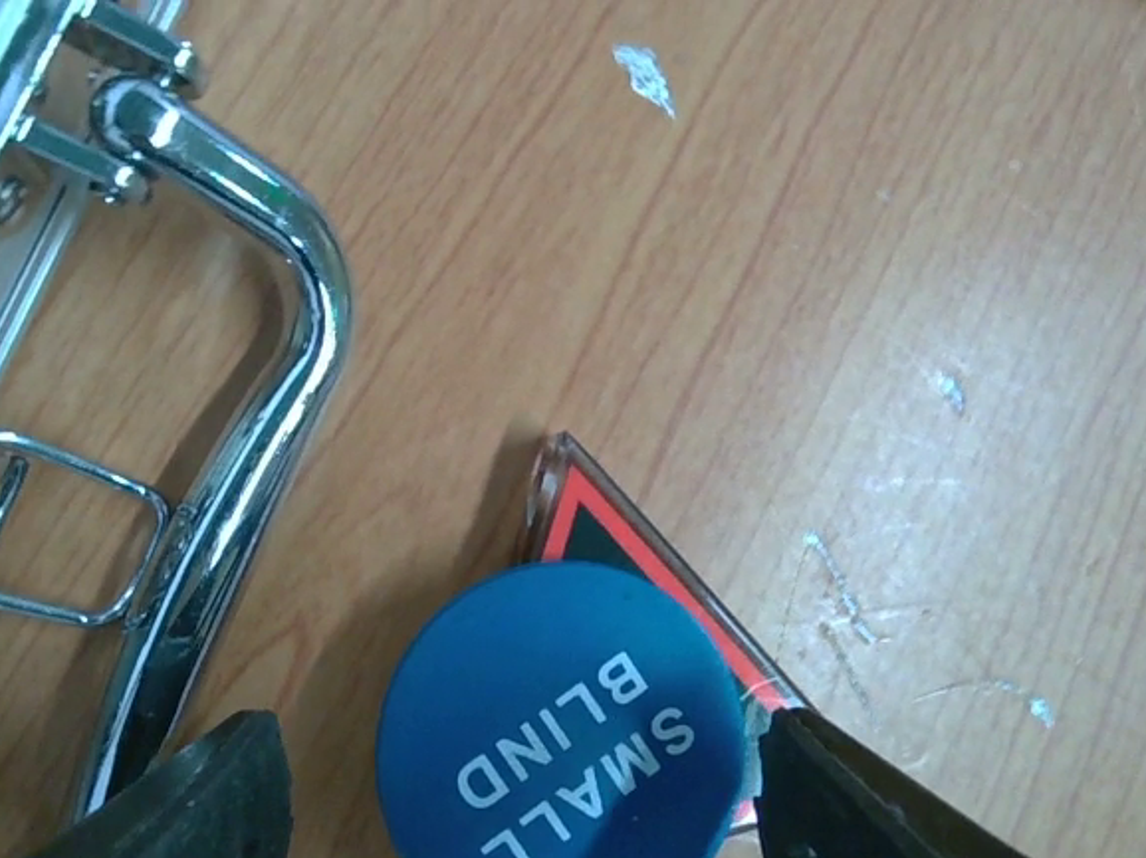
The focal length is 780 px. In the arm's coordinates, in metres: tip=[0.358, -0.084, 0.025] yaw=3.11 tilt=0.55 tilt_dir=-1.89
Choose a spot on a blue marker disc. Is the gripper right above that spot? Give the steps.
Blue marker disc: pixel (560, 742)
Going straight down, the gripper lands at: (521, 761)
Error right in the image ~ 0.004 m
Error up in the image ~ 0.002 m
Image right, in the arm's axes = (cos(yaw), sin(yaw)) = (cos(3.11), sin(3.11)) = (-1.000, 0.032)
Image up, in the arm's axes = (-sin(yaw), cos(yaw)) = (-0.032, -1.000)
Move = error right * image right + error up * image up = 0.004 * (-1.000, 0.032) + 0.002 * (-0.032, -1.000) = (-0.004, -0.002) m
Target = tip + move = (0.358, -0.084) + (-0.004, -0.002) = (0.354, -0.086) m
Length of the move = sqrt((-0.004)**2 + (-0.002)**2) = 0.004 m
Lined up (within 0.02 m)? 0.004 < 0.02, so yes
